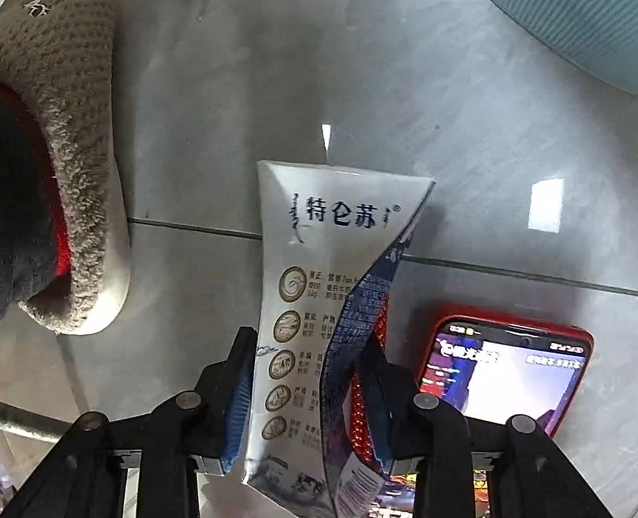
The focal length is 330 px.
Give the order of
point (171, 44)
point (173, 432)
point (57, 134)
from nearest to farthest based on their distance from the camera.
1. point (173, 432)
2. point (57, 134)
3. point (171, 44)

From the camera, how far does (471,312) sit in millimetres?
115

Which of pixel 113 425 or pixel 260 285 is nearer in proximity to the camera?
pixel 113 425

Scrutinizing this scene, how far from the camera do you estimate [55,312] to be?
147mm

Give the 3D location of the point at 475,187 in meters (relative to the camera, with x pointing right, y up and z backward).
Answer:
(0.060, 0.027, -0.114)

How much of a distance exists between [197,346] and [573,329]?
0.168m

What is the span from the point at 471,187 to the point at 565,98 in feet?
0.209

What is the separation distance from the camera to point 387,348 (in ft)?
0.426

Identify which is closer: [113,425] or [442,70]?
[113,425]

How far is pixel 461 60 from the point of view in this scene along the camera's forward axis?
0.353ft

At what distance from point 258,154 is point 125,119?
8.3 cm

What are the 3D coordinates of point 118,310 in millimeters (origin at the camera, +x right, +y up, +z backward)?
(-112, -30, -161)

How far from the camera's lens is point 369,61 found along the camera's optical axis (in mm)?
116

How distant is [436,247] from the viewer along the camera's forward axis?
12.0cm

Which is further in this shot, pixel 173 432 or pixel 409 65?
pixel 409 65

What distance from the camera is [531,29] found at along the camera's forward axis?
0.309 feet

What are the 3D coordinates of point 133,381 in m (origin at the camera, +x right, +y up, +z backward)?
(-0.108, -0.073, -0.164)

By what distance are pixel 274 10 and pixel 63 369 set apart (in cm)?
27.4

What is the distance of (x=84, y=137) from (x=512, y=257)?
192mm

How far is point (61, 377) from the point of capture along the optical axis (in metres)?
0.190

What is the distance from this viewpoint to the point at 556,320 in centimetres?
11.1

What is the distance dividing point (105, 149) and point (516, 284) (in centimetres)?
19.2

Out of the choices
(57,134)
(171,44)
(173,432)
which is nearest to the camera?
(173,432)
